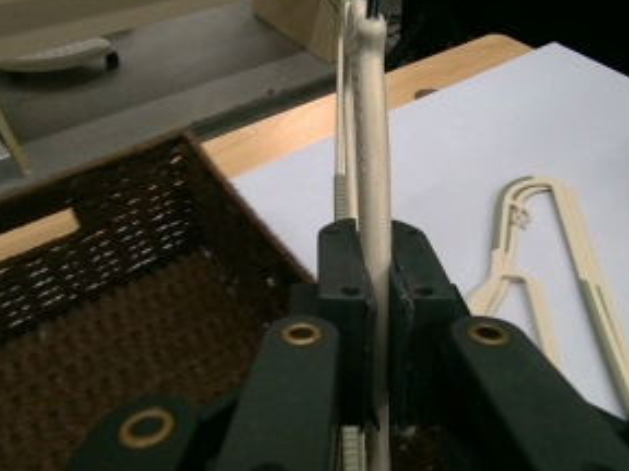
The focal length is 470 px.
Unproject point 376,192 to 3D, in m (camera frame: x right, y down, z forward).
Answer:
(0.011, -0.008, 0.086)

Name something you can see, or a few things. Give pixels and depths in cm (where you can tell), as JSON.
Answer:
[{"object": "dark woven basket", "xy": [77, 330], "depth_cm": 35.7}, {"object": "hanger", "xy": [370, 134]}]

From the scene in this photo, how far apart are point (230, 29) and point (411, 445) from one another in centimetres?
210.3

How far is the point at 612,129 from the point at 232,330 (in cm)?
51.2

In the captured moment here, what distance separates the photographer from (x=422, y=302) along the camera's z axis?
0.08m

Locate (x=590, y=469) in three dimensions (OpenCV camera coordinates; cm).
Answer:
(2.8, 2.4, 4.7)

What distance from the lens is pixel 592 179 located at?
1.648 ft

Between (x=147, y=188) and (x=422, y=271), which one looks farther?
(x=147, y=188)

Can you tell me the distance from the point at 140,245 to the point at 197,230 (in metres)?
0.05

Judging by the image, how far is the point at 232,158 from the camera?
53.7cm

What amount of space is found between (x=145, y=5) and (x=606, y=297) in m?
1.37

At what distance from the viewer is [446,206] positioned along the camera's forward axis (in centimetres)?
46.8

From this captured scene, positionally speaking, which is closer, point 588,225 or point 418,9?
point 588,225

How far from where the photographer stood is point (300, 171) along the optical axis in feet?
1.63

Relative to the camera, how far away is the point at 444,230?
44.5cm

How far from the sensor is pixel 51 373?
0.33 meters

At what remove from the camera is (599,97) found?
24.27 inches

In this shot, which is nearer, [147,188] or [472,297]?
[147,188]
